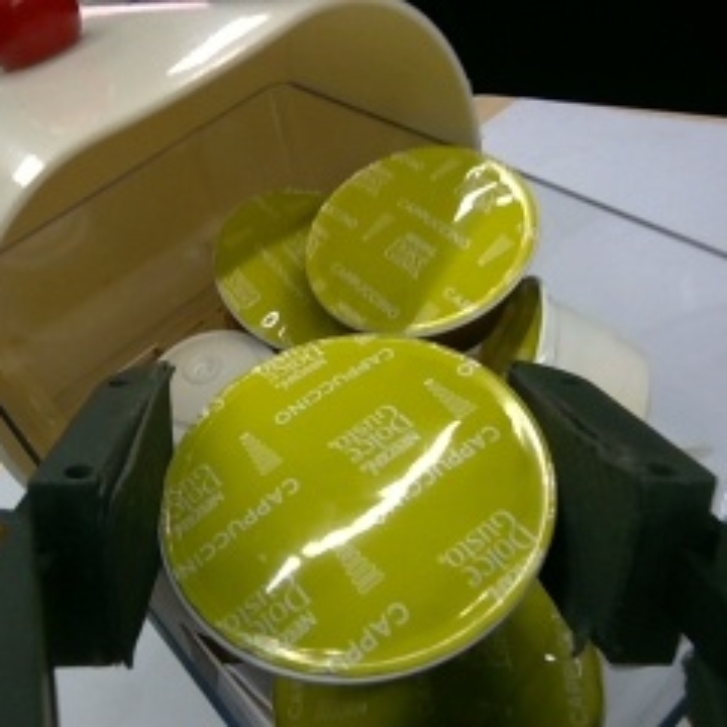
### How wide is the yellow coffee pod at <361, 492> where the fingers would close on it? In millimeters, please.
Probably around 47 mm.

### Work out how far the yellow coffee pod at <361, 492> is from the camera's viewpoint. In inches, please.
I'd say 3 in.

